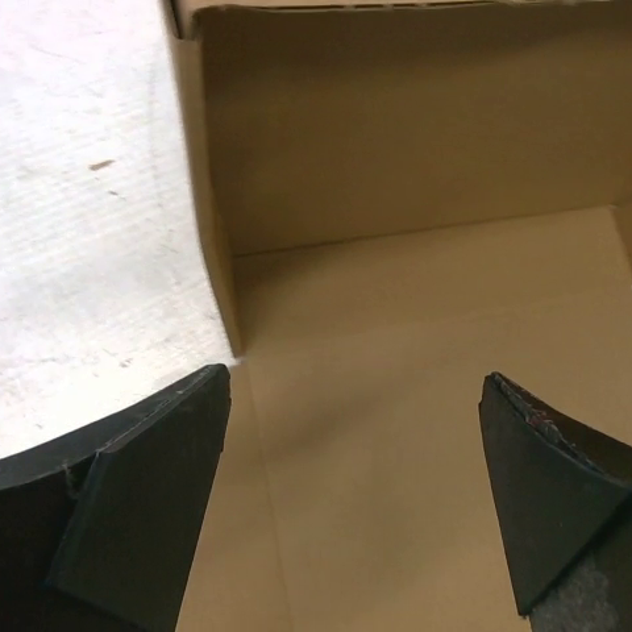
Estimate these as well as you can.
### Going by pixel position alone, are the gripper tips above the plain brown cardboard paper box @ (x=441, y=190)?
No.

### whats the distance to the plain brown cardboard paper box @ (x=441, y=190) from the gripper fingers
~153 millimeters.

